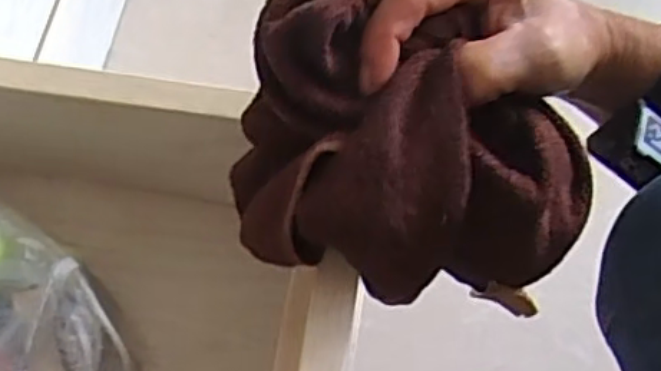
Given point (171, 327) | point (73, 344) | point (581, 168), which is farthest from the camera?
point (171, 327)

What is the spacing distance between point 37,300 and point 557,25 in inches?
11.13

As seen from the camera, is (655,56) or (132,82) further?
(132,82)

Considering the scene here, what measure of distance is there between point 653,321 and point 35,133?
0.356 metres

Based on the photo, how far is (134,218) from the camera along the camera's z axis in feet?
1.723

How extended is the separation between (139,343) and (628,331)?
0.303 m

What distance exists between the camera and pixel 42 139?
19.23 inches

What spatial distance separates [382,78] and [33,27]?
0.380 m

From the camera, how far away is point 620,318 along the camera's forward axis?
0.974ft

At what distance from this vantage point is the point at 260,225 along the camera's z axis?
13.58 inches

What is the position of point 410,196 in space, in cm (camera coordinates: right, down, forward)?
(3.1, 0.4, 31.6)

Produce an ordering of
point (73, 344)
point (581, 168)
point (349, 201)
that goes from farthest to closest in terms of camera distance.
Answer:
point (73, 344)
point (581, 168)
point (349, 201)

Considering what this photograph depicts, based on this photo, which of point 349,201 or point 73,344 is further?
point 73,344

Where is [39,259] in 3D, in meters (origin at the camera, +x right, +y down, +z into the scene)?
(-0.155, 0.040, 0.438)

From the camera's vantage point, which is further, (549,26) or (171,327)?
(171,327)

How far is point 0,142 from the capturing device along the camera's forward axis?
50.4cm

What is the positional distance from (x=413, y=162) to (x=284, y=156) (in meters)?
0.057

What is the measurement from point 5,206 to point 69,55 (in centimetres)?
36.7

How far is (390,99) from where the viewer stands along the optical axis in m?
0.320

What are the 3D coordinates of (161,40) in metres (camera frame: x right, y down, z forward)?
(-0.165, -0.141, 0.806)

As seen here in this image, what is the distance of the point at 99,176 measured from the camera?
0.527 meters

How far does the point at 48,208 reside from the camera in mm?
527

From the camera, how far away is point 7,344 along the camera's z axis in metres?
0.397
